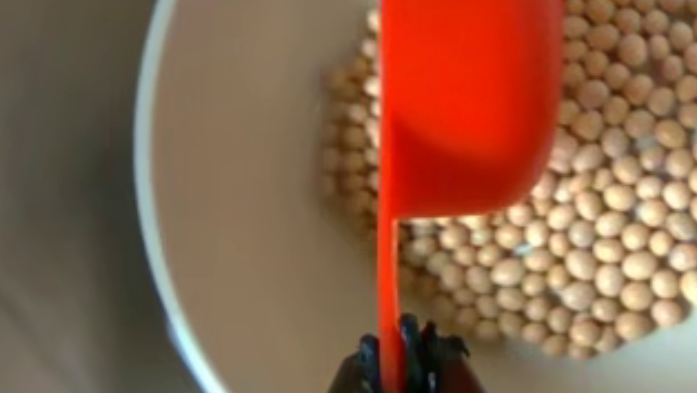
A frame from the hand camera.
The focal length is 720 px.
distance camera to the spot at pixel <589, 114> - 17.5cm
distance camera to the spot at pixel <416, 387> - 8.4cm
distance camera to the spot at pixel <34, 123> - 35.8cm
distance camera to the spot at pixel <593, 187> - 17.5cm
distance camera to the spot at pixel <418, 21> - 9.9cm
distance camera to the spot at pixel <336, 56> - 20.5cm
